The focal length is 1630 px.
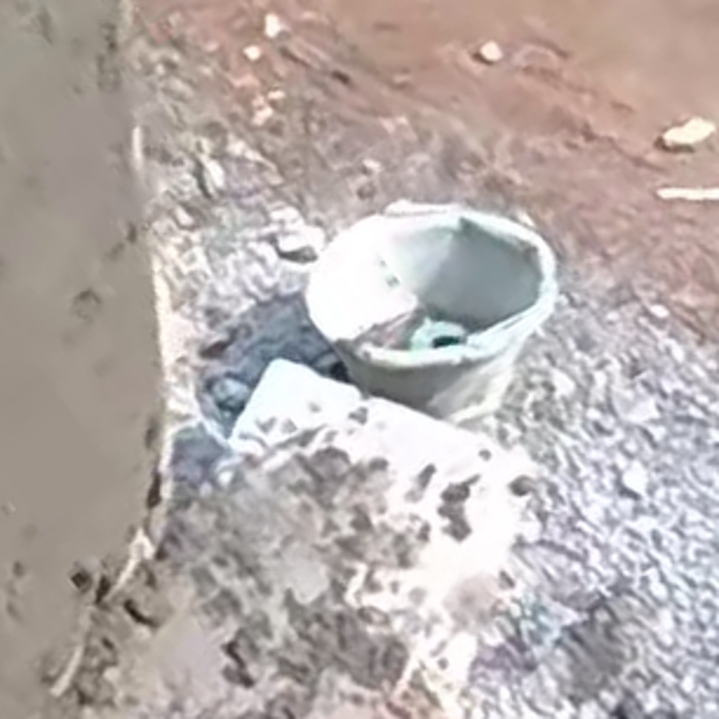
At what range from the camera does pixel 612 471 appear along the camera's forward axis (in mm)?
1744

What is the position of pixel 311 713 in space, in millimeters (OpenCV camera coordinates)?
(-41, 307, 1433)

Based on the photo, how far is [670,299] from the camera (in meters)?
1.90

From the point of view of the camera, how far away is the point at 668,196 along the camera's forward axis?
202.5 cm

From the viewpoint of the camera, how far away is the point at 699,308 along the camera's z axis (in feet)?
6.23

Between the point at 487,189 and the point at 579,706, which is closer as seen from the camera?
the point at 579,706

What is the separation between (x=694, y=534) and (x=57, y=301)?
2.853 feet

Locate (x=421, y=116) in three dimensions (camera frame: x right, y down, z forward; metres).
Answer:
(0.080, -0.311, 2.076)

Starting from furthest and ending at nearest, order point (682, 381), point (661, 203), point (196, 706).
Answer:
point (661, 203) → point (682, 381) → point (196, 706)

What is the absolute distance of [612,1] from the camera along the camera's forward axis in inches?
86.95

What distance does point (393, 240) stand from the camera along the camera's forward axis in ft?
5.87

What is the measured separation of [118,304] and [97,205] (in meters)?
0.09

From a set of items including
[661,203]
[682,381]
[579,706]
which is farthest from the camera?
[661,203]

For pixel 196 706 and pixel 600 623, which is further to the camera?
pixel 600 623

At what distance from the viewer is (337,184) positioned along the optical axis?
2.00 metres

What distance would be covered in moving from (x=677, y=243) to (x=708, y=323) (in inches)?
4.98

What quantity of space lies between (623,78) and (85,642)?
1095mm

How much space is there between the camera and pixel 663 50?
84.62 inches

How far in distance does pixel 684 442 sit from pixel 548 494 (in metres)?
0.18

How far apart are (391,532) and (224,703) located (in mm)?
231

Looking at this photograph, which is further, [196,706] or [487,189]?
[487,189]

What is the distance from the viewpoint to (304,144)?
202.8 centimetres

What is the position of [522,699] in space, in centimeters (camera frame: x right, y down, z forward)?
(15.9, 32.9, 159.0)
